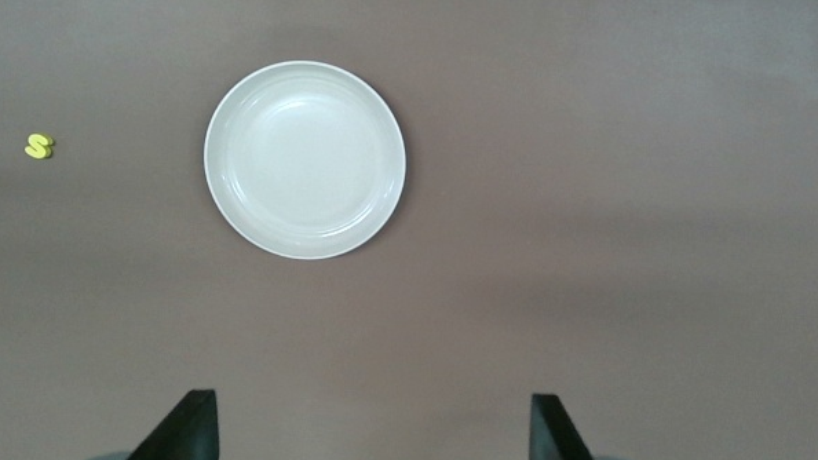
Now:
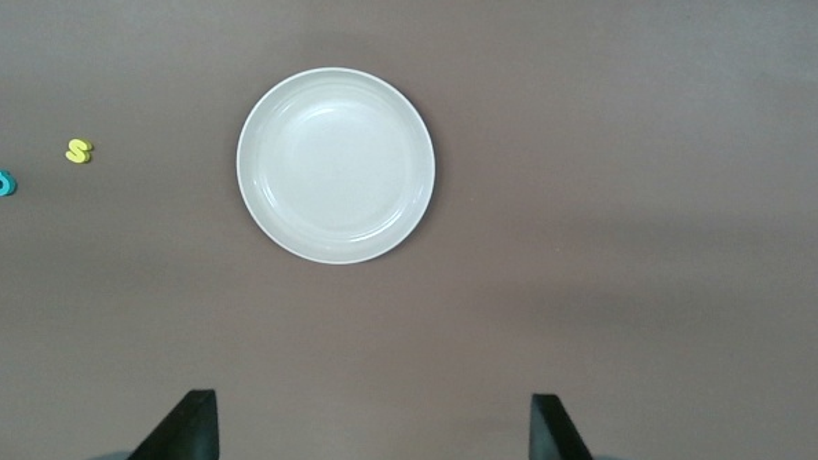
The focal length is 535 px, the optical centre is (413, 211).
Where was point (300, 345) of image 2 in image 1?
[272, 341]
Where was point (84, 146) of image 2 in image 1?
[45, 141]
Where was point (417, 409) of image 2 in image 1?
[391, 404]
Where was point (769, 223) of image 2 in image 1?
[733, 215]
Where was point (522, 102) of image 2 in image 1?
[492, 96]
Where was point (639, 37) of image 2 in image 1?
[607, 31]
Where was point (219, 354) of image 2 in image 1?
[189, 352]
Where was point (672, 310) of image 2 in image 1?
[641, 301]
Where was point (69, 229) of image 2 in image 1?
[30, 226]
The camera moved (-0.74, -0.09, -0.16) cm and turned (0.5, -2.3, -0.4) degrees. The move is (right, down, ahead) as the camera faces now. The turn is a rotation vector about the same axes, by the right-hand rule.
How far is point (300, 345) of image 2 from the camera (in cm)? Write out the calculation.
In image 1: (272, 341)
Lens distortion: small
With the camera's turn undone = (272, 341) rotated by (-0.5, 2.3, 0.4) degrees = (294, 344)
Disparity in x = 294 - 300 = -6 px, too small to triangulate
Depth: about 60.3 cm
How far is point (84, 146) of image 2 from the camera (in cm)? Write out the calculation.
In image 1: (45, 141)
Lens distortion: small
With the camera's turn undone = (45, 141) rotated by (-0.5, 2.3, 0.4) degrees = (77, 145)
Disparity in x = 77 - 84 = -7 px, too small to triangulate
Depth: about 55.2 cm
